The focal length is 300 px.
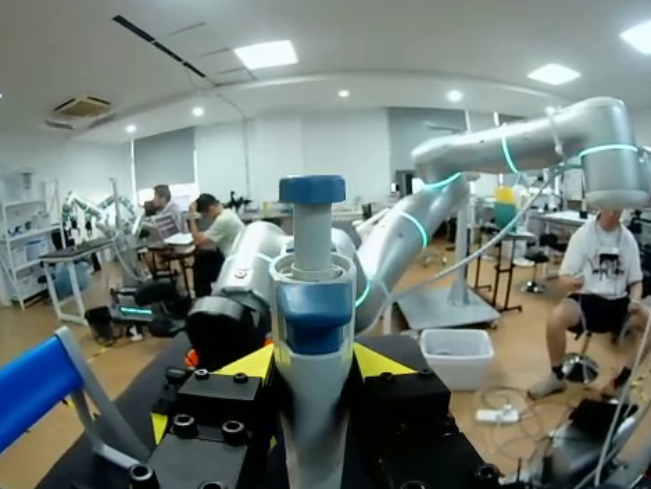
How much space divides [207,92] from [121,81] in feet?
4.090

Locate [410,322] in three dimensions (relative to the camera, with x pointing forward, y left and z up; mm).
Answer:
(2133, -648, -599)

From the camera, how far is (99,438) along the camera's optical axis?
30.7cm

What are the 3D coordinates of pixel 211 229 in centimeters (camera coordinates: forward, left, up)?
(233.7, 95.0, 11.9)

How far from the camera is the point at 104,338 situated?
1978mm

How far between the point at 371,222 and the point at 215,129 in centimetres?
422.2

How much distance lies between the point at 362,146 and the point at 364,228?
3.409 metres

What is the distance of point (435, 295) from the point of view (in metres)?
2.598

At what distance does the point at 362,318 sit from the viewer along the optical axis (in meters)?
0.437

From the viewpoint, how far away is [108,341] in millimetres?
1999

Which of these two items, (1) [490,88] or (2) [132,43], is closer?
(2) [132,43]

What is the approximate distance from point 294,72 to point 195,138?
2.809 meters

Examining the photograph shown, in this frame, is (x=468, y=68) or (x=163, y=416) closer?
(x=163, y=416)

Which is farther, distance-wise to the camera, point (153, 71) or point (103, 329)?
point (153, 71)

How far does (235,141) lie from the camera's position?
201.75 inches

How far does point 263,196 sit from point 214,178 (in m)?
1.044

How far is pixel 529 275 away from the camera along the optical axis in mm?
3071

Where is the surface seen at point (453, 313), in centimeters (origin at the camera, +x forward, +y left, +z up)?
(221.8, -105.0, -56.6)

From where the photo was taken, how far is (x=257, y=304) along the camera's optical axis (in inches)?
13.21

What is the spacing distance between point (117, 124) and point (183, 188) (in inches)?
78.55

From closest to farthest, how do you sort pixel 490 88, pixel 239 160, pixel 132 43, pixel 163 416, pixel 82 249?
1. pixel 163 416
2. pixel 132 43
3. pixel 82 249
4. pixel 490 88
5. pixel 239 160

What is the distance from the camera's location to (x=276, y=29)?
215.0 cm

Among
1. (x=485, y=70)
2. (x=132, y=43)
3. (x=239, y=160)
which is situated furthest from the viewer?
(x=239, y=160)
